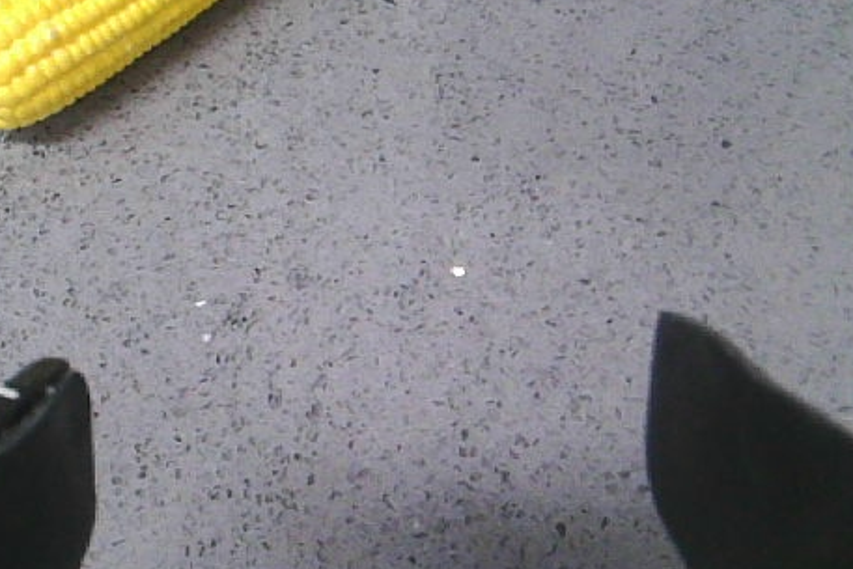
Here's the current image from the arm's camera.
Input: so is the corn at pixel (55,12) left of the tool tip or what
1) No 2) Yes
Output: 2)
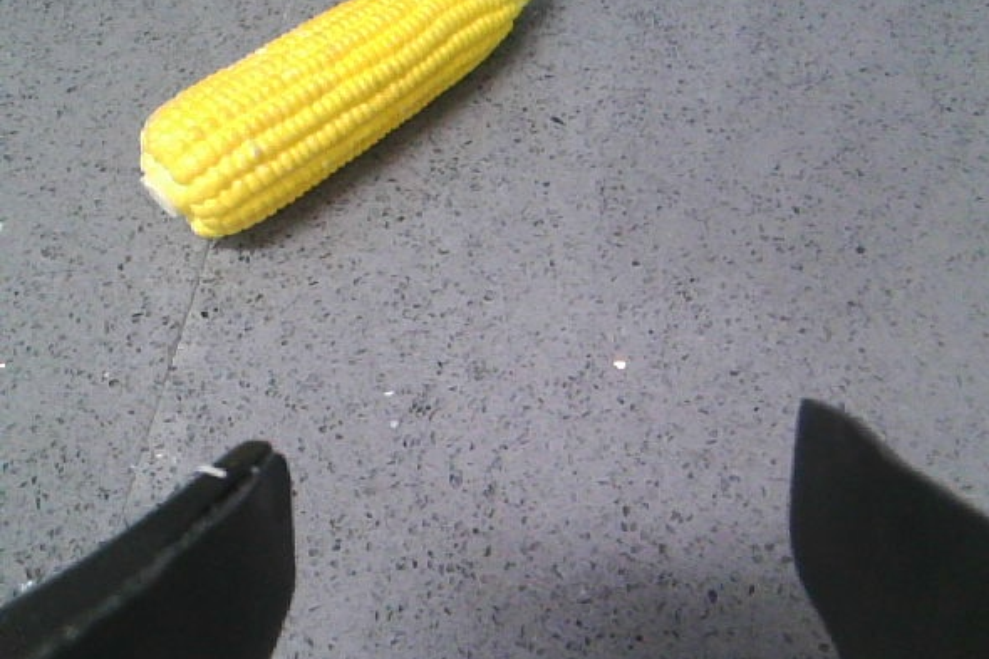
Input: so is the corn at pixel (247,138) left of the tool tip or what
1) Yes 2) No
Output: 1)
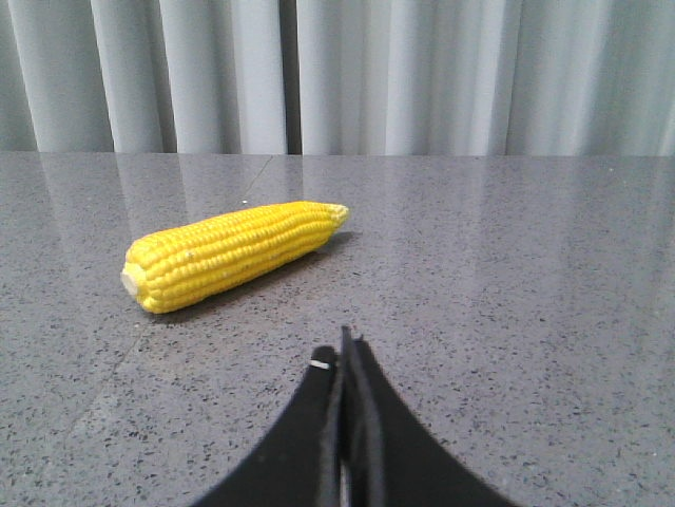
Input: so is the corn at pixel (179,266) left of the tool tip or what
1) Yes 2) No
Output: 1)
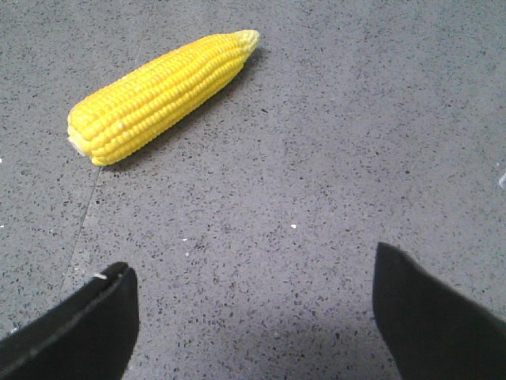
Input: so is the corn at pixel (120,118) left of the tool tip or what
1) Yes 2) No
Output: 1)
